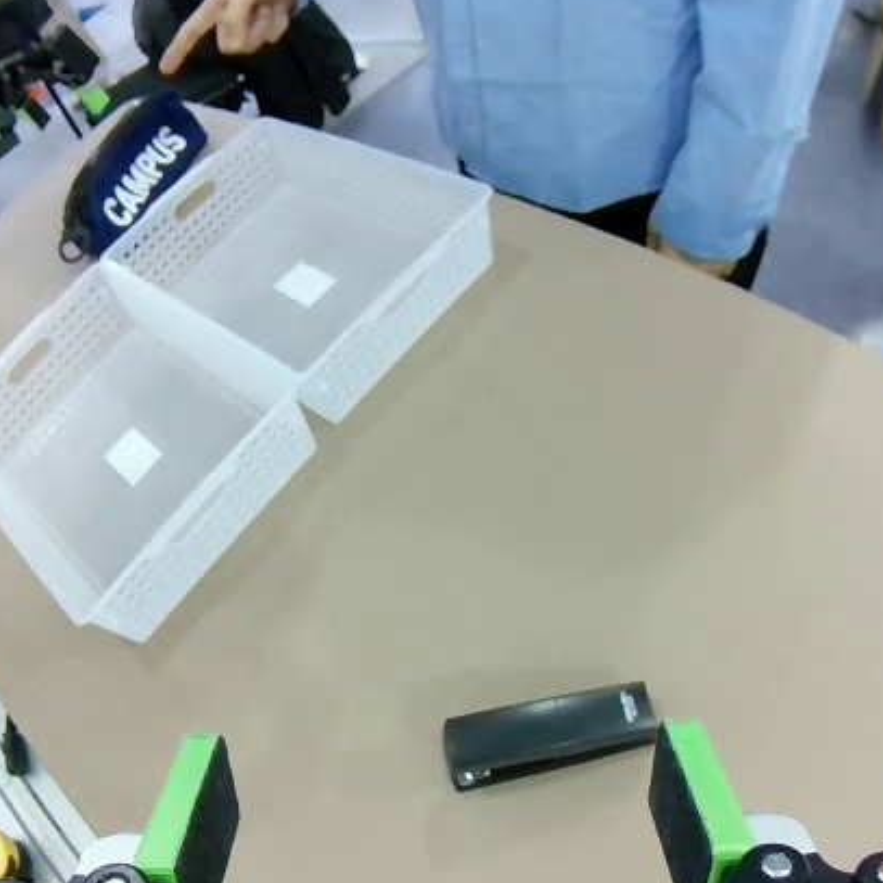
How far back from the lens is the black stapler in inches? Answer in JSON. -> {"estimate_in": 15.8}
Longest visible extent of the black stapler in inches? Answer in JSON. -> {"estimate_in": 4.5}
